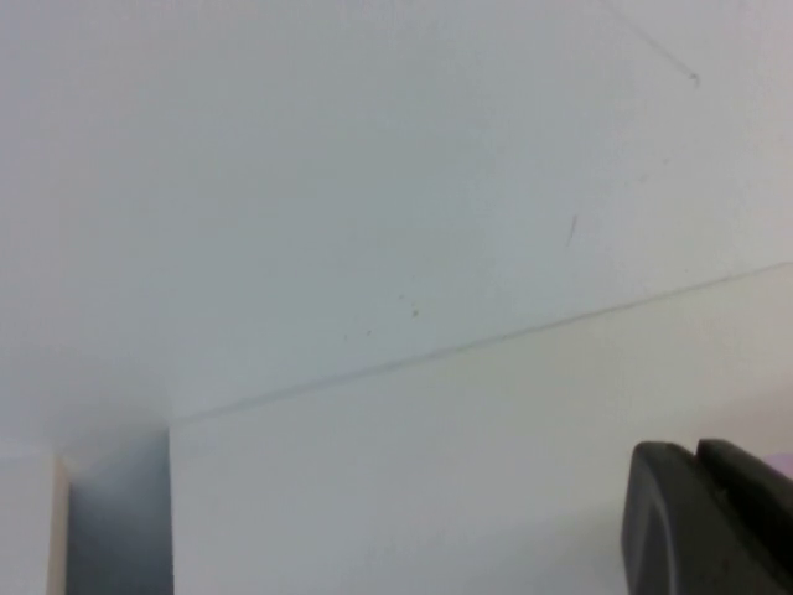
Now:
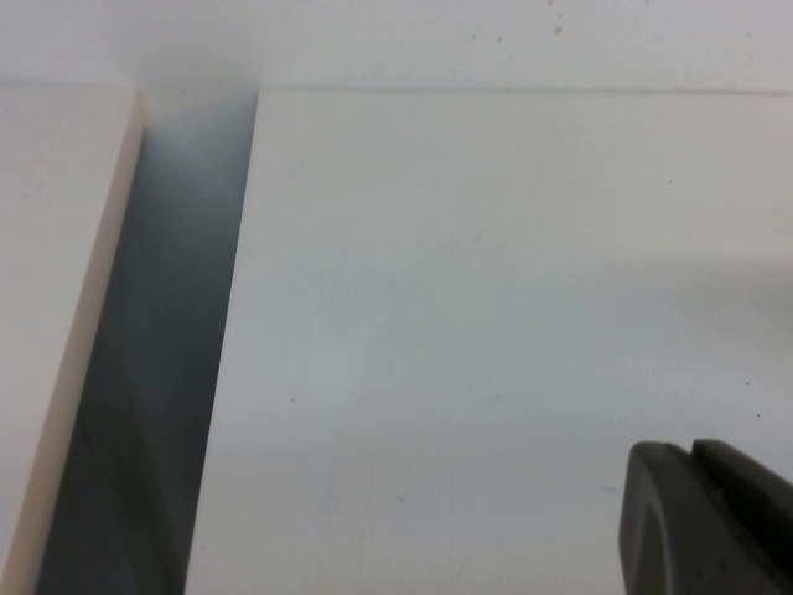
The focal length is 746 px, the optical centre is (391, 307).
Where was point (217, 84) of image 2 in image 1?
[128, 430]
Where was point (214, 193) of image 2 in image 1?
[145, 519]
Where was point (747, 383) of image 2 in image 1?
out of view
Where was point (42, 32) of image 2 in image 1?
out of view
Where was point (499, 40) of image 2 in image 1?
[369, 331]
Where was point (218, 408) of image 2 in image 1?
out of view
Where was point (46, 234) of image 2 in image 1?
out of view
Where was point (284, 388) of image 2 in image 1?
out of view
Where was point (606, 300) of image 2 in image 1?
out of view
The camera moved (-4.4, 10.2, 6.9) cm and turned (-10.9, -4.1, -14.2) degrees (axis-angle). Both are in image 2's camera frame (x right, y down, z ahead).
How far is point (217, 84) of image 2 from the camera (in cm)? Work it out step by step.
In image 1: (128, 430)
Lens distortion: small
Without the rotation = (128, 430) rotated by (10.9, 4.1, 14.2) degrees = (183, 228)
Parallax in y = 228 - 84 = 144 px
Pixels from centre = 228 - 307 = -79 px
Depth = (focal length * move down - pixels from centre * move ahead) / parallax = (746 * 10.2 - (-79) * 6.9) / 144 = (7609.2 - (-545.1)) / 144 = 8154.3 / 144 = 56.6 cm
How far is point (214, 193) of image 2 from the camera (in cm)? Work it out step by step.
In image 1: (145, 519)
Lens distortion: small
Without the rotation = (145, 519) rotated by (10.9, 4.1, 14.2) degrees = (183, 314)
Parallax in y = 314 - 193 = 121 px
Pixels from centre = 314 - 307 = 7 px
Depth = (focal length * move down - pixels from centre * move ahead) / parallax = (746 * 10.2 - 7 * 6.9) / 121 = (7609.2 - 48.3) / 121 = 7560.9 / 121 = 62.5 cm
